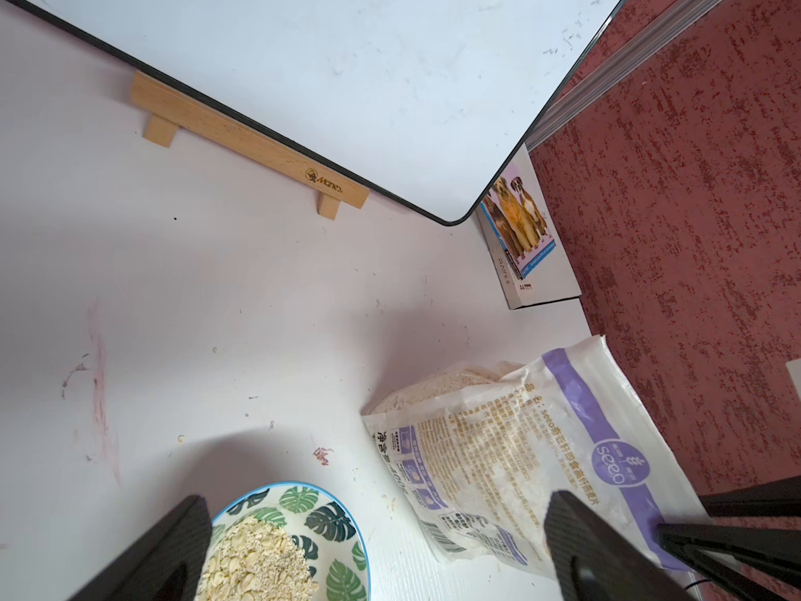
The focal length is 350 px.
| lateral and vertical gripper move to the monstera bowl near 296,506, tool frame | Left by 5.4 cm / down by 12.7 cm |
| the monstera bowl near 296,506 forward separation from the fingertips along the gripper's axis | 9.2 cm |
